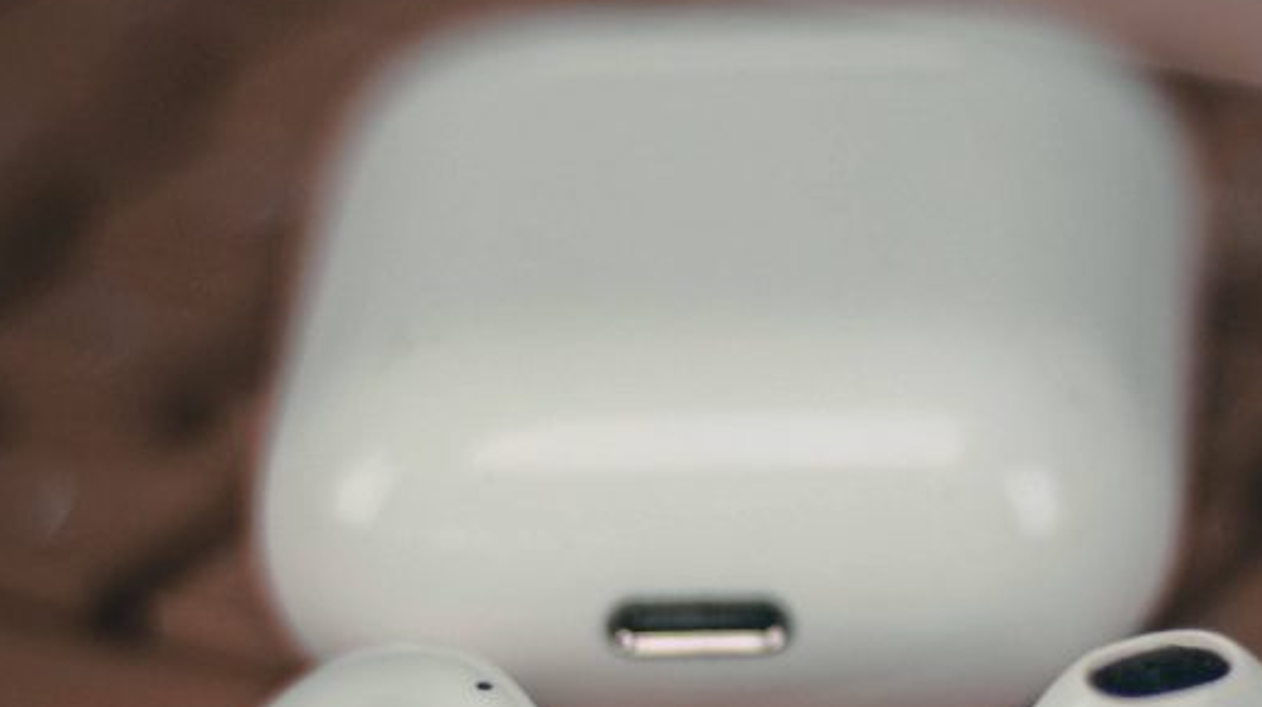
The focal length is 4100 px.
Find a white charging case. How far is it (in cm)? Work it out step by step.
Pixel: (740, 360)
Edge pixels: (273, 411), (1185, 324)
Size in pixels = sqrt((1185 - 273)**2 + (411 - 324)**2) = 916 px
Real size ~ 4.4 cm
Depth = focal length * real size / size in pixels = 4100 * 4.4 / 916 = 19.7 cm
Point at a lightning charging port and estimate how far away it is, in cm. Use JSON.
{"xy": [699, 630], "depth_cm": 19.3}
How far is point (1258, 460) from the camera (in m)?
0.23
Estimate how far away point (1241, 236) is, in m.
0.26
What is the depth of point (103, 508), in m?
0.23
